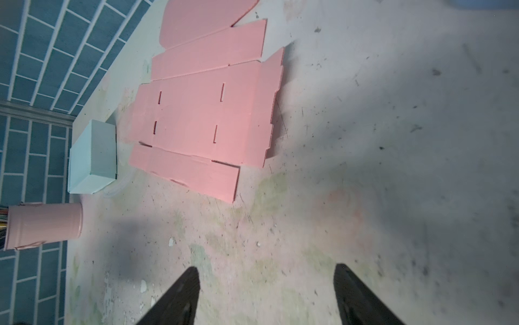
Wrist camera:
<question>Taking the box at (92, 161) as the fixed target, in which direction, right or left, must the pink cardboard blank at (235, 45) travel within the frame?</question>
<answer>left</answer>
<question>When the pink cardboard blank is moved to the box at (92, 161), is the motion up or down in the image?</question>
<answer>down</answer>
<question>If the robot picked up the box at (92, 161) and set it down at the pink cardboard blank, would the object move farther from the camera or closer to the camera?</question>
<answer>closer</answer>
